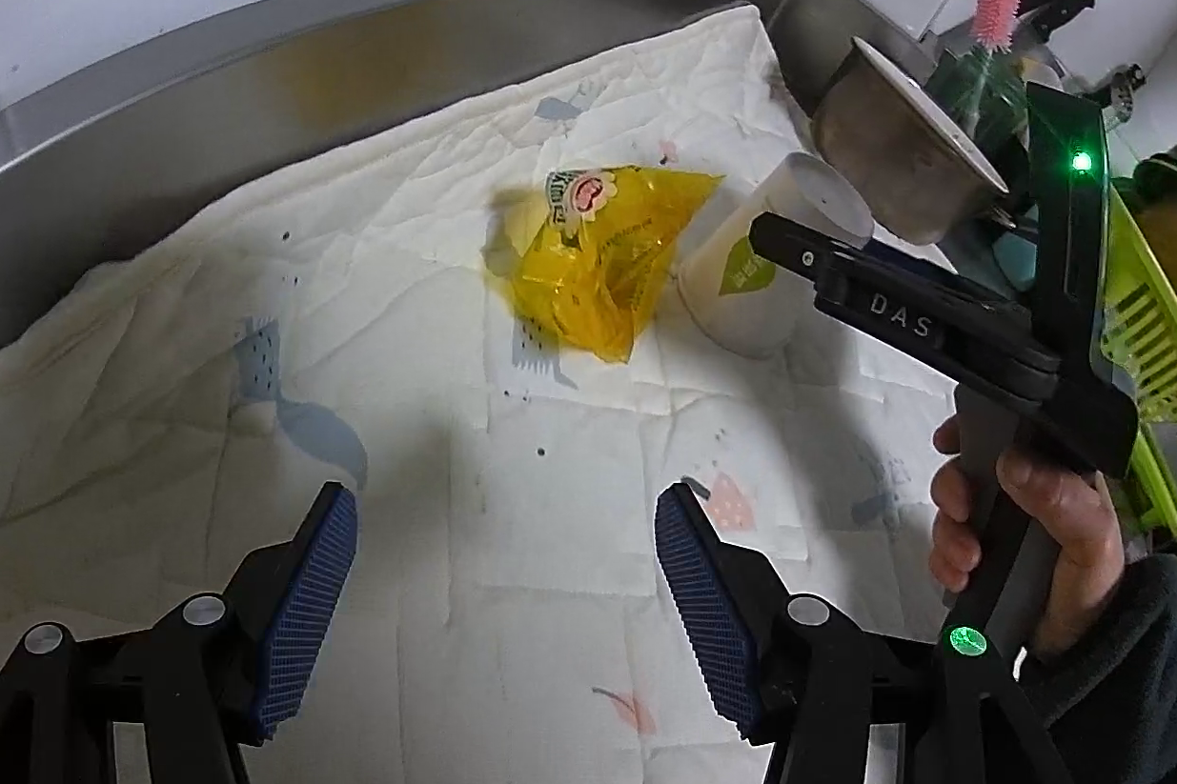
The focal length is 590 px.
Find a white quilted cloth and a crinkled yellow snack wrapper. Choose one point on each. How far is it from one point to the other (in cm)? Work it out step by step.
White quilted cloth: pixel (503, 771), depth ~ 15.4 cm
Crinkled yellow snack wrapper: pixel (594, 268), depth ~ 22.9 cm
Gap in the image plane ~ 17.2 cm
Depth gap = 22.9 - 15.4 = 7.5 cm
Total distance = sqrt(gap in the image plane**2 + depth gap**2) = sqrt(17.2**2 + 7.5**2) = 18.8 cm
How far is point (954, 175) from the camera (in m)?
0.336
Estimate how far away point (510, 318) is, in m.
0.248
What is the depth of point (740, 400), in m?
0.261
